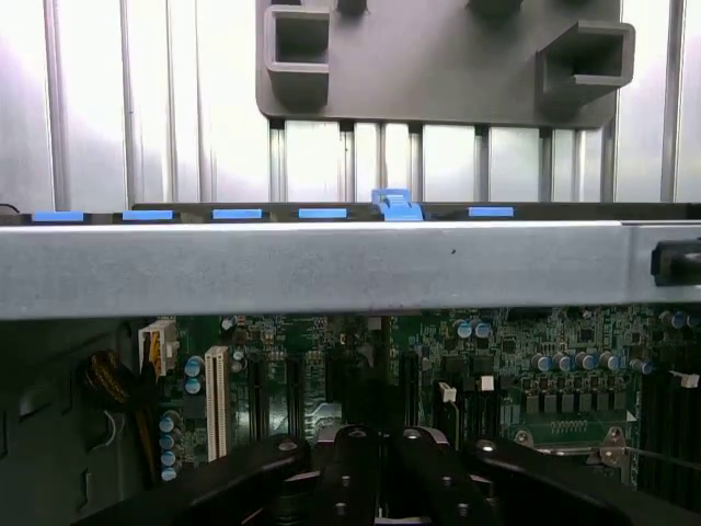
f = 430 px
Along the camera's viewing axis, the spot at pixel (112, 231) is 8 cm out.
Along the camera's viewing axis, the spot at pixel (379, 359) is 24 cm out.
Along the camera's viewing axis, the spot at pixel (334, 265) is 8 cm out.
